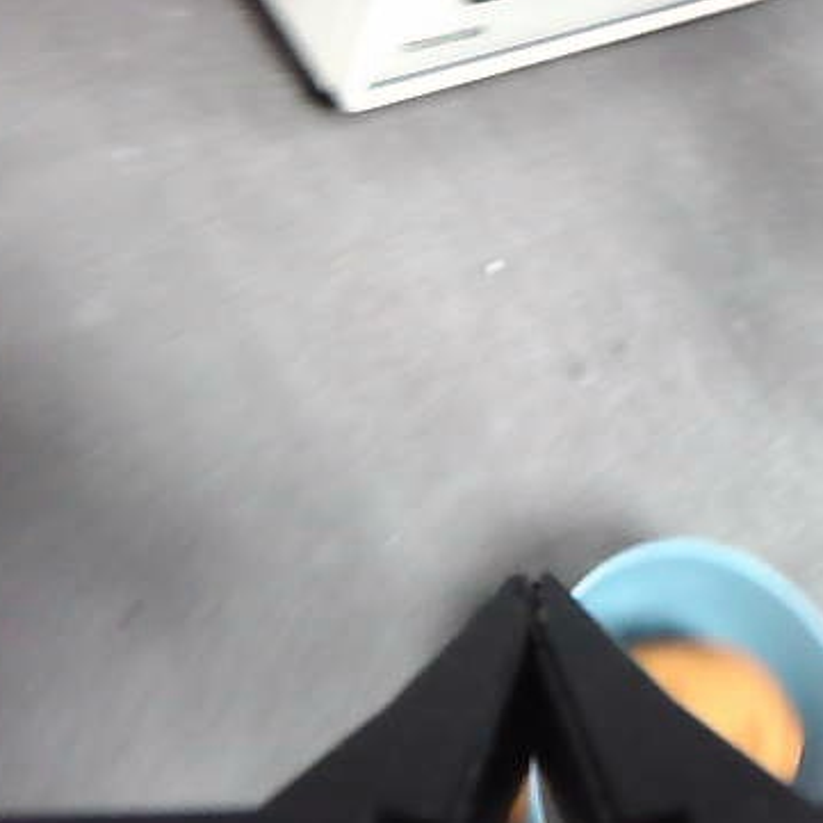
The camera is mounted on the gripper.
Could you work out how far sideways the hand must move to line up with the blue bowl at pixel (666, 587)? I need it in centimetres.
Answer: right: 4.6 cm
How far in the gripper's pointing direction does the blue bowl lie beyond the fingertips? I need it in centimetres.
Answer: around 20.5 cm
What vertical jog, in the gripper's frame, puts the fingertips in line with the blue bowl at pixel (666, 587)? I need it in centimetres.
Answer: down: 11.3 cm
